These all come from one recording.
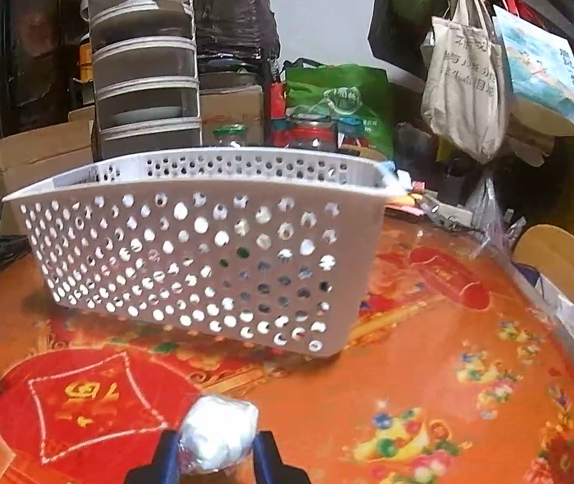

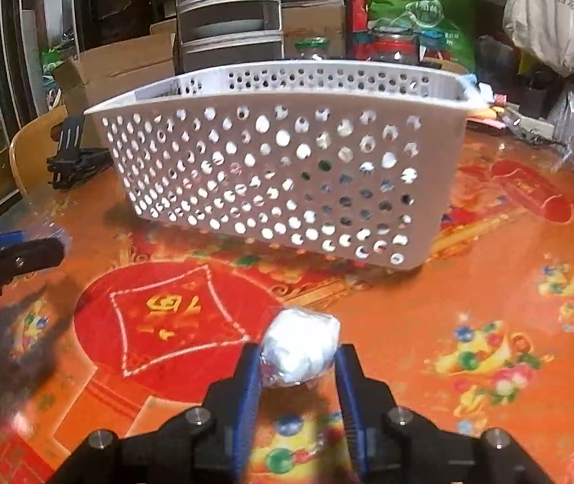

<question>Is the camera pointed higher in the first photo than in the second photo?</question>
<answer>Yes.</answer>
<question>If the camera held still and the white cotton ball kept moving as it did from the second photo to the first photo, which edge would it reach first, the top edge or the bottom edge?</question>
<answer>The bottom edge.</answer>
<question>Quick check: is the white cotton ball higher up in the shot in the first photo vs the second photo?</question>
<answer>No.</answer>
